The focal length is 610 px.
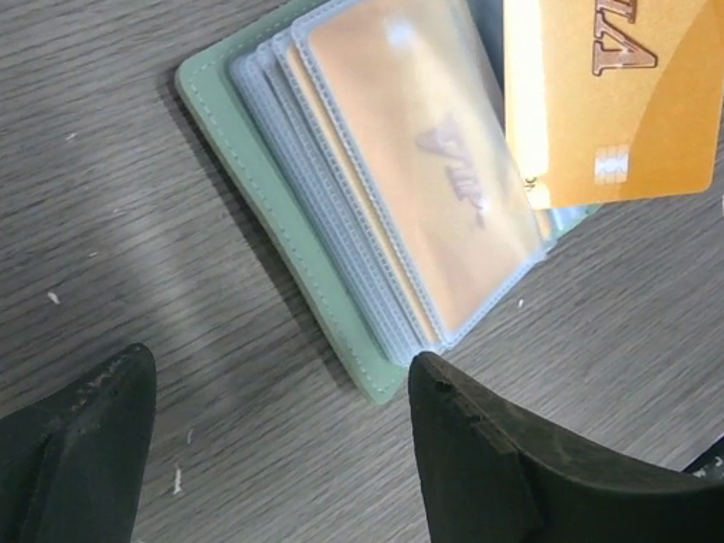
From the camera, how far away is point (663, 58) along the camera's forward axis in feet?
0.55

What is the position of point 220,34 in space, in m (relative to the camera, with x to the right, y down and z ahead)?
(-0.035, -0.058, 0.149)

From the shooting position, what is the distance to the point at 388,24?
6.02 inches

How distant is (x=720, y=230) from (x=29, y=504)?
0.881 feet

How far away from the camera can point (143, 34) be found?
0.458 feet

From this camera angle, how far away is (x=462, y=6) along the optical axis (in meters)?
0.17

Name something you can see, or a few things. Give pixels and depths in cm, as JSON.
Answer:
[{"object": "orange VIP credit card", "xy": [624, 60], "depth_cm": 16.6}, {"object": "card holder", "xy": [285, 231], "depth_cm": 15.2}]

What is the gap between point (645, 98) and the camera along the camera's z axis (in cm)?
17.0

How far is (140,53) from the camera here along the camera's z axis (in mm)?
139

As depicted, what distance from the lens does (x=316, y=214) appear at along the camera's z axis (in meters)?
0.15

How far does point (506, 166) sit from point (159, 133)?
3.78 inches

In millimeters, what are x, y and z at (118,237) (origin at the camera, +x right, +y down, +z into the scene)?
(-58, -8, 140)

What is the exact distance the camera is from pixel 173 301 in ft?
0.49

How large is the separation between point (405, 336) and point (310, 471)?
0.05 meters

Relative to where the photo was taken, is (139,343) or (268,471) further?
(268,471)

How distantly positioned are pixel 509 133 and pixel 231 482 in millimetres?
122

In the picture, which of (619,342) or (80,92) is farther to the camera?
(619,342)

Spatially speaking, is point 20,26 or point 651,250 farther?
point 651,250
